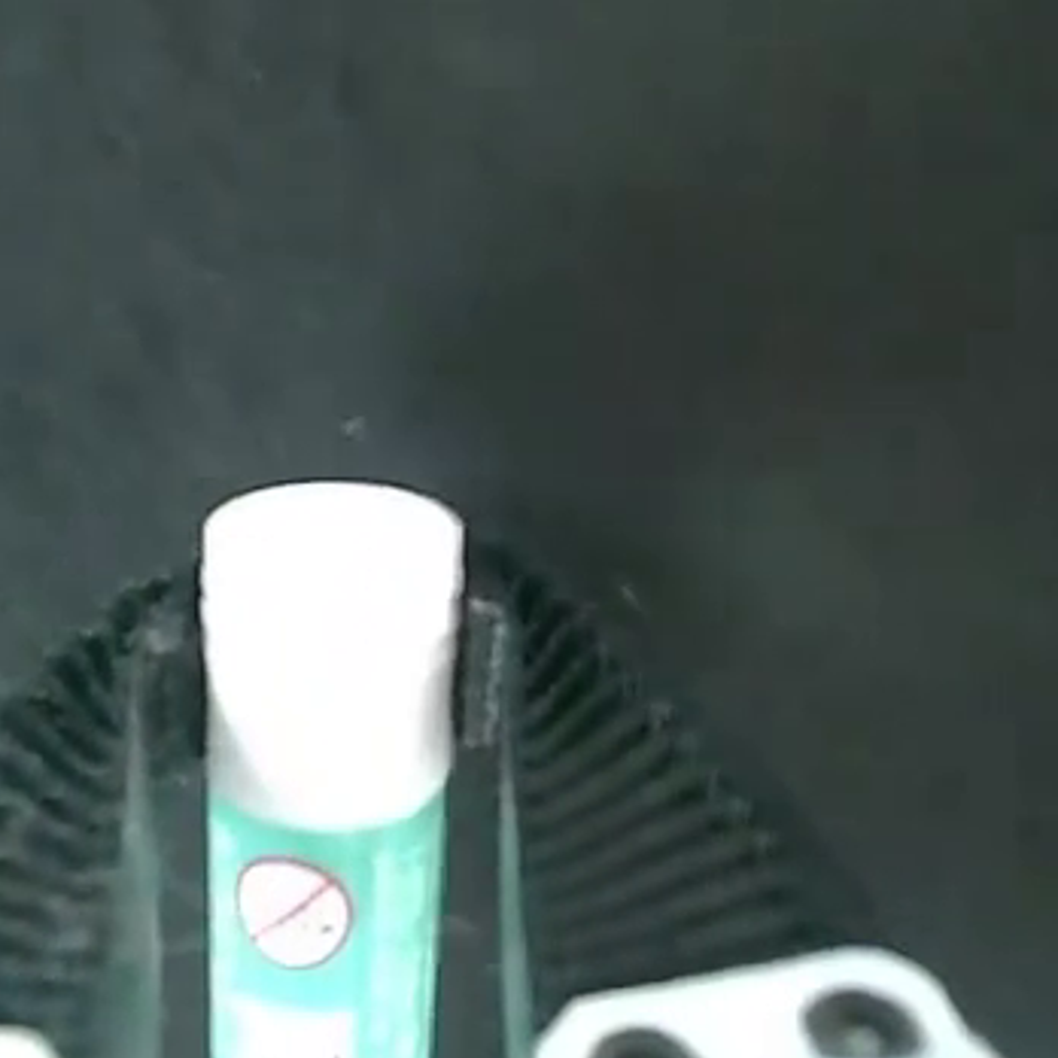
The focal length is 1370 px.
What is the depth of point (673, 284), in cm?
14.5
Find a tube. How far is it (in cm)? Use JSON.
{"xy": [332, 609], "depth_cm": 11.8}
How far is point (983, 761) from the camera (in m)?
0.169
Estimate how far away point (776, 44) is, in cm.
13.6
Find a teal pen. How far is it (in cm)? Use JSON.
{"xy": [326, 892], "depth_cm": 12.4}
